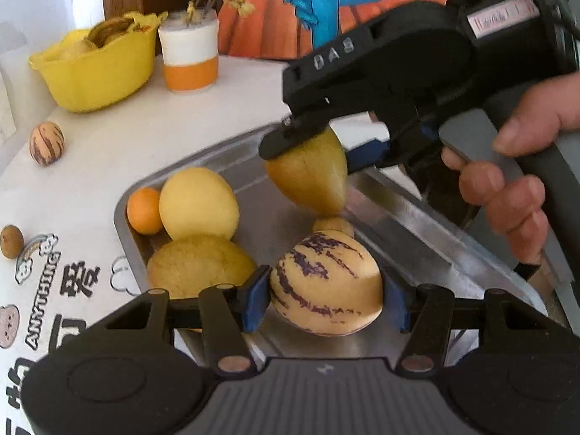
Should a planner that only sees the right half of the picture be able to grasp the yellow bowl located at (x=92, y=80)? No.
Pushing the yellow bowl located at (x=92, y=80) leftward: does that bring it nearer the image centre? No.
